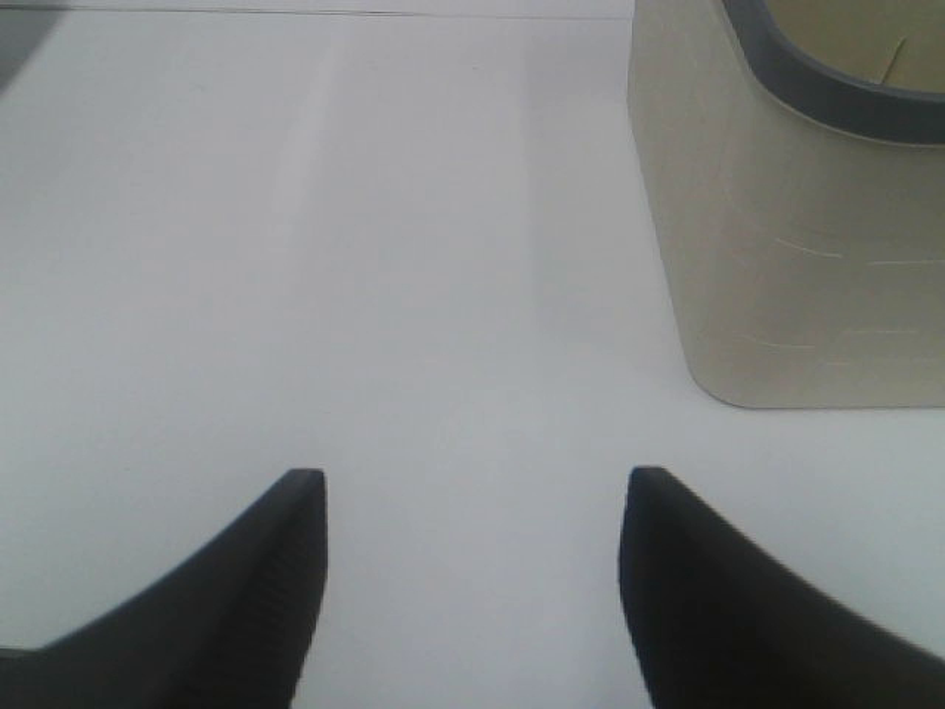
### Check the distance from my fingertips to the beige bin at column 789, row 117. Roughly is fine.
22 cm.

